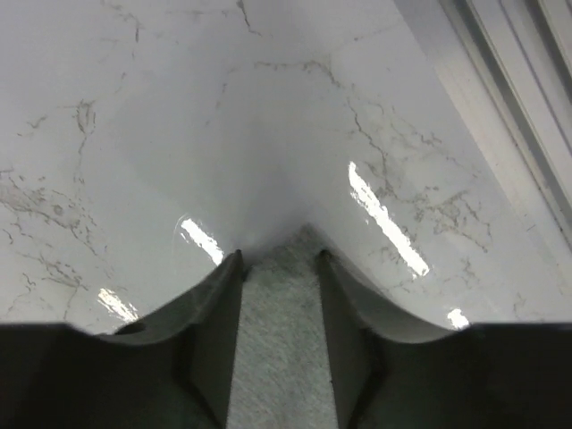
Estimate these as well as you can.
Operator: Which is further into the scene, the surface at (x=270, y=340) or the surface at (x=200, y=88)? Answer in a sentence.
Robot: I think the surface at (x=270, y=340).
Operator: Determine whether the surface at (x=313, y=130) is positioned farther from the camera than the surface at (x=408, y=327). True or false?
Robot: true
Operator: Depth to the surface at (x=391, y=331), please. Measure in millimetres. Answer in a sentence.
Robot: The camera is 70 millimetres from the surface at (x=391, y=331).
Operator: Camera-to-surface at (x=516, y=100) range? Measure in millimetres. Tell me briefly.
Robot: Approximately 132 millimetres.
Operator: Camera-to-surface at (x=185, y=200) range? Measure in millimetres. Tell me briefly.
Robot: 144 millimetres from the camera.
Operator: Taking depth into account, what's the distance between the surface at (x=185, y=200) and the surface at (x=391, y=331)? Measure in millimetres. Tell me briefly.
Robot: Estimated: 101 millimetres.
